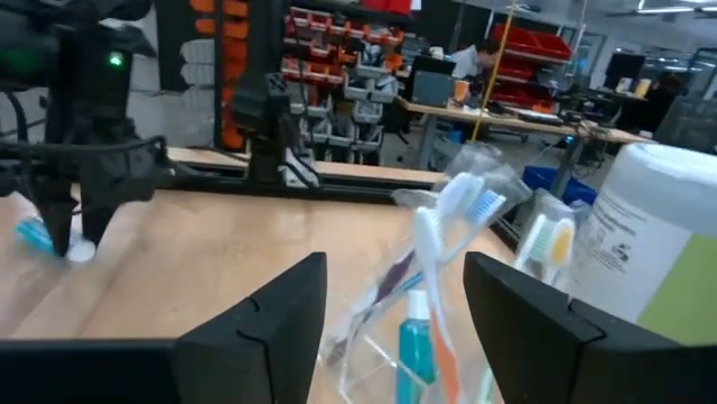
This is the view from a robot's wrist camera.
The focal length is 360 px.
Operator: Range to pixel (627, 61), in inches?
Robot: About 168.8 in
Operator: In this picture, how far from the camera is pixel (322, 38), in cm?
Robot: About 200.4 cm
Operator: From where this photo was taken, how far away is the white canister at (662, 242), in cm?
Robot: About 21.0 cm
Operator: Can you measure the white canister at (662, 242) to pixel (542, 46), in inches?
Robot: About 185.3 in
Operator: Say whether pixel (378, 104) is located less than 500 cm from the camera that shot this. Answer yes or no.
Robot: Yes
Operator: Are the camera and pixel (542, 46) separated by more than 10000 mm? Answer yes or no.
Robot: No
